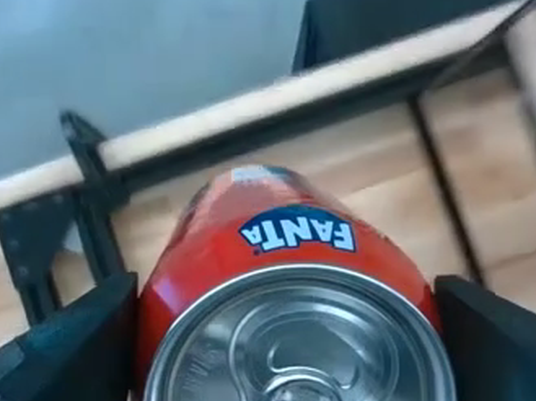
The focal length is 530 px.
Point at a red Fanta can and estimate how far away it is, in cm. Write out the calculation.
Position in the image: (294, 382)
Edge pixels: (139, 330), (435, 330)
Apparent size = 435 - 139 = 296 px
Real size ≈ 5.0 cm
Distance from the camera = focal length · real size / apparent size = 530 · 5.0 / 296 = 9.0 cm
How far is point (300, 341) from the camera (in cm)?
8.8
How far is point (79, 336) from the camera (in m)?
0.075
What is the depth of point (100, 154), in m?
0.388
